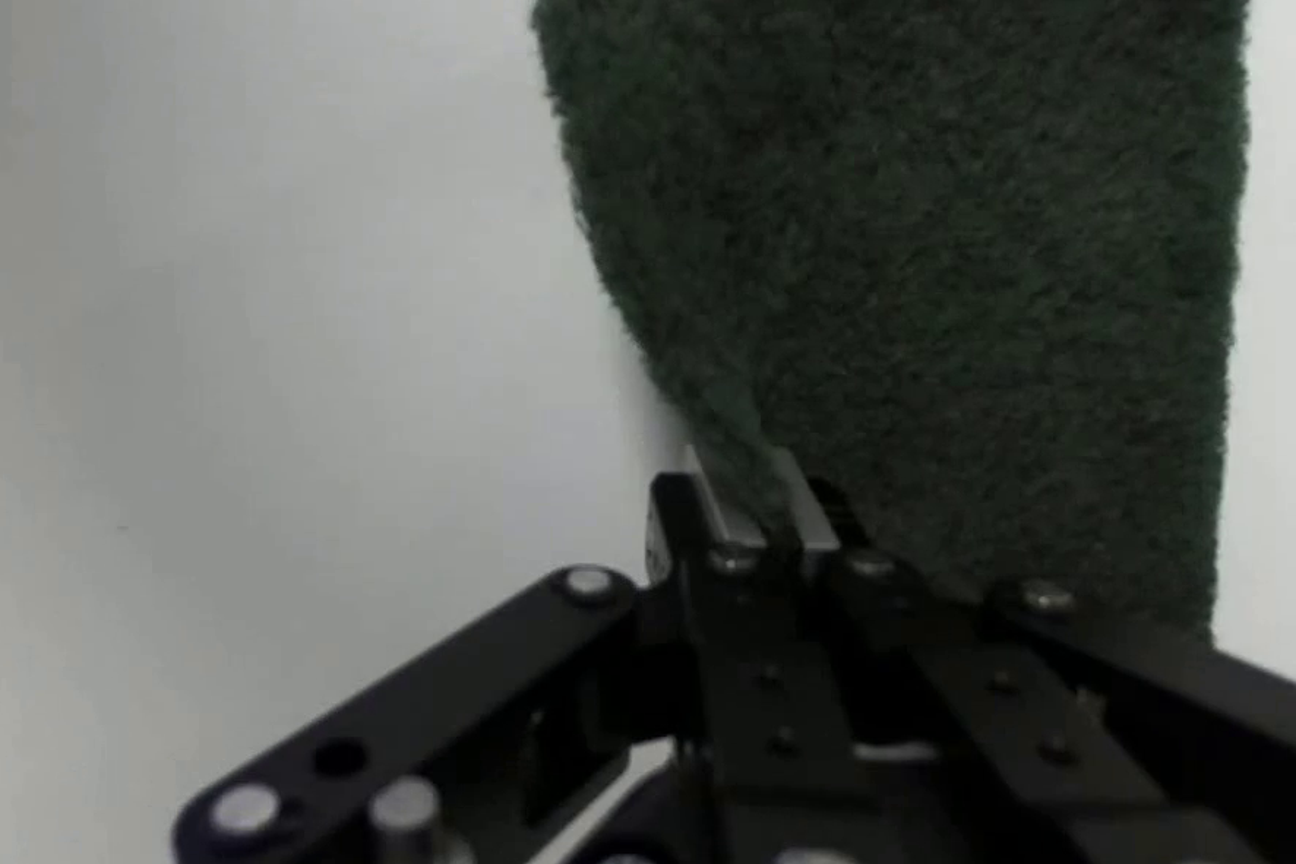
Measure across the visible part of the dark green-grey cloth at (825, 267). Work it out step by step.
Real size ≈ 9.8 cm
Endpoints: (597, 267), (1238, 267)
Size in the image = 1238 - 597 = 641 px
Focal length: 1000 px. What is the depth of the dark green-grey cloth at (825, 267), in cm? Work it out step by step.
Distance from the camera = focal length * real size / size in the image = 1000 * 9.8 / 641 = 15.3 cm
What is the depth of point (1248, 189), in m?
0.16
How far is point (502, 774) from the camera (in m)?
0.10
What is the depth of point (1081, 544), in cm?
16.4
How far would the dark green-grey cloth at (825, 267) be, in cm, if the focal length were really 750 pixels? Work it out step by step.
Distance from the camera = focal length * real size / size in the image = 750 * 9.8 / 641 = 11.5 cm
